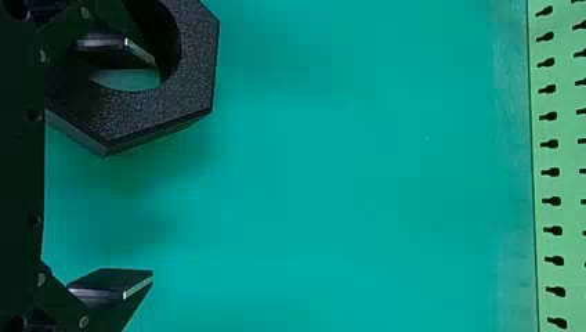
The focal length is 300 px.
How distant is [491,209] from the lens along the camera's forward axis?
19.79 inches

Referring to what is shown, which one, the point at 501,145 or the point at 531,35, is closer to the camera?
the point at 501,145

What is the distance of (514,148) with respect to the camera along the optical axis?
1.736 ft

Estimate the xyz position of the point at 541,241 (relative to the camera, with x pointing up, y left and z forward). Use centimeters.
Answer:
(-12.8, -43.3, 51.8)

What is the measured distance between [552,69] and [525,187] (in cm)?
21.6

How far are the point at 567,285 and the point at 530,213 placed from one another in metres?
0.122

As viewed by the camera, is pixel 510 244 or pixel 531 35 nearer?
pixel 510 244

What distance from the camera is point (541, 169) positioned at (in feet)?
1.731

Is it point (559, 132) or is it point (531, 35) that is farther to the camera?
point (531, 35)

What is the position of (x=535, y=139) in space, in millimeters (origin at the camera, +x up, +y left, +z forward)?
(54, -440, 538)

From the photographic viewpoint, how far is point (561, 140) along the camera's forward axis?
0.507 m

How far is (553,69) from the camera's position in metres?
0.526

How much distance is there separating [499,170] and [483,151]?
0.159 ft

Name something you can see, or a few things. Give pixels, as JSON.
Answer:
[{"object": "nut", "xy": [194, 83]}]

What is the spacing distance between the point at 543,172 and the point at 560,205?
6.2 centimetres

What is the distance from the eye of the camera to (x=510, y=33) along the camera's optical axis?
546 millimetres

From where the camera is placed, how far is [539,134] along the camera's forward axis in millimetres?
534

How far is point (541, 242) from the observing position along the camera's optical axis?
518mm
